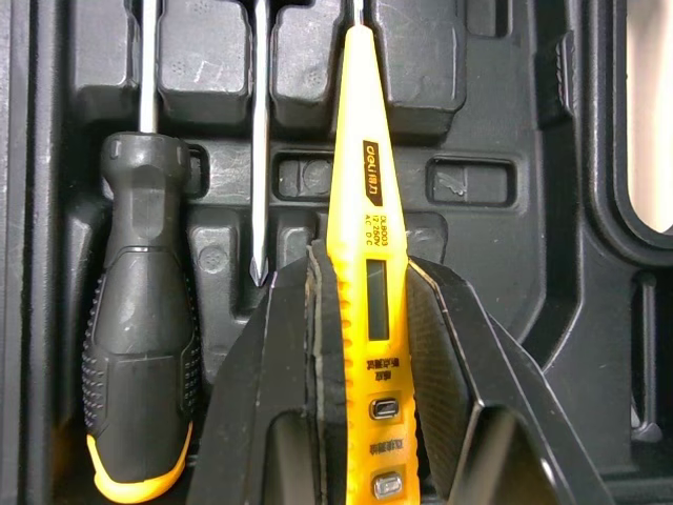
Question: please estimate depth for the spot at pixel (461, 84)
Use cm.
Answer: Maybe 11 centimeters.

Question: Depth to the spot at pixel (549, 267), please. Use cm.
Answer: It's roughly 12 centimeters from the lens.

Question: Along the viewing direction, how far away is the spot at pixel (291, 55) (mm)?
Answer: Close to 101 millimeters.

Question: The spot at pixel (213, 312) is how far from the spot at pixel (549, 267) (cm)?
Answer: 10 centimeters or so.

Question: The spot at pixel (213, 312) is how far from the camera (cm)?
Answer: I'd say 10 centimeters.

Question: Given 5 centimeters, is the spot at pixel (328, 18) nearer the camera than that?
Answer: no

